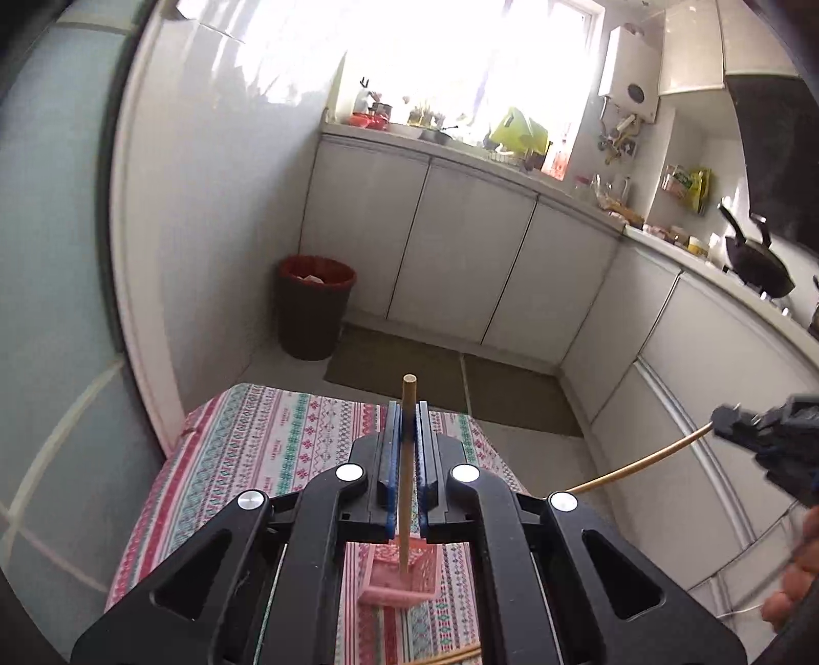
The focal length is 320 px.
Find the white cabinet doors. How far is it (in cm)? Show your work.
Pixel: (460, 256)
Edge pixels: (409, 237), (510, 269)
Size in the image = √((510 − 409)² + (269 − 237)²) = 106 px
Actual size ≈ 38.9 cm
Depth = focal length × actual size / size in the image = 320 × 38.9 / 106 = 117.4 cm
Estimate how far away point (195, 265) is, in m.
0.52
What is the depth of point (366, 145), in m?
0.93
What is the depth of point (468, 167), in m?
0.95
